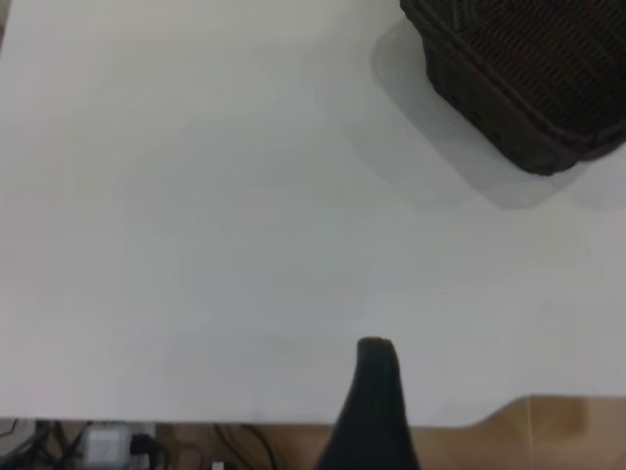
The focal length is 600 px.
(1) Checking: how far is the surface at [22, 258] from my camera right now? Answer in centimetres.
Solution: 48.1 cm
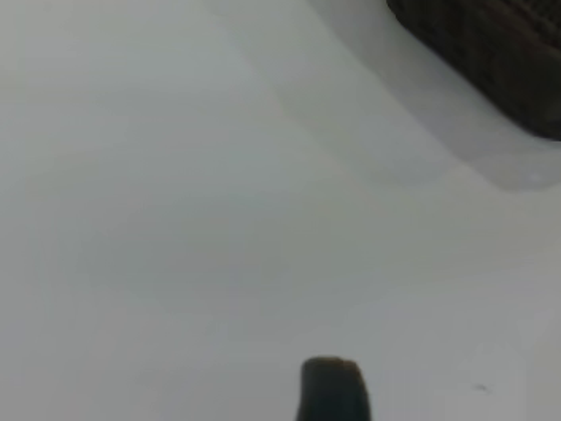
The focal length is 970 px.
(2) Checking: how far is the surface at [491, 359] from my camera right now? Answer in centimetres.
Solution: 48.8 cm
